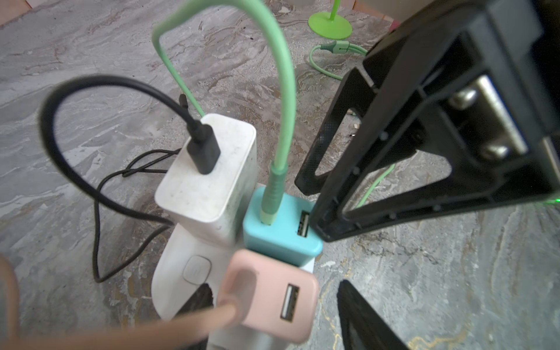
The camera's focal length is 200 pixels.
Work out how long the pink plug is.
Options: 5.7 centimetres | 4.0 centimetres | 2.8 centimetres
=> 4.0 centimetres
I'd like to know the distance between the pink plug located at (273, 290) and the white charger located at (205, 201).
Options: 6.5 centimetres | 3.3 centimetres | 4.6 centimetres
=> 4.6 centimetres
